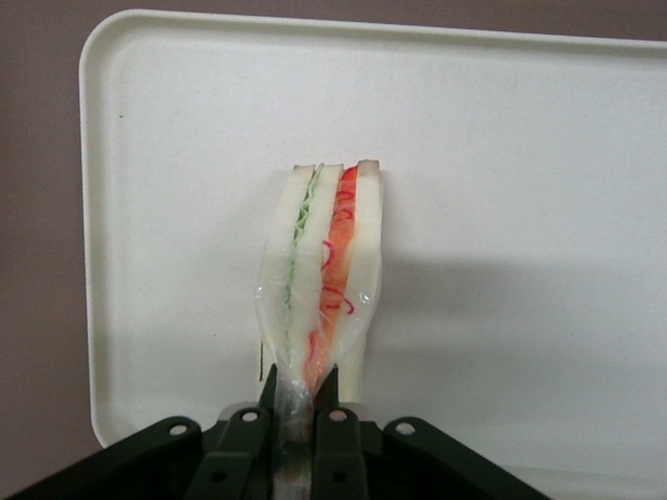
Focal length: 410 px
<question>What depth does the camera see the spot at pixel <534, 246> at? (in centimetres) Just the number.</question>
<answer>23.0</answer>
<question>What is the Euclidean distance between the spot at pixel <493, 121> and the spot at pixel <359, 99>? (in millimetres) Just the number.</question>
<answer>74</answer>
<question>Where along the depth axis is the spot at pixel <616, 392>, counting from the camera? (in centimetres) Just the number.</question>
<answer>24.2</answer>
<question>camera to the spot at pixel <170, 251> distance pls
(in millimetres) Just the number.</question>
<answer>240</answer>
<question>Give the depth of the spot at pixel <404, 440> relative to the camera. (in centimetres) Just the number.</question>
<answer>10.5</answer>
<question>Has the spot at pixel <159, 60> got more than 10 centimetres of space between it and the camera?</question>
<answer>Yes.</answer>
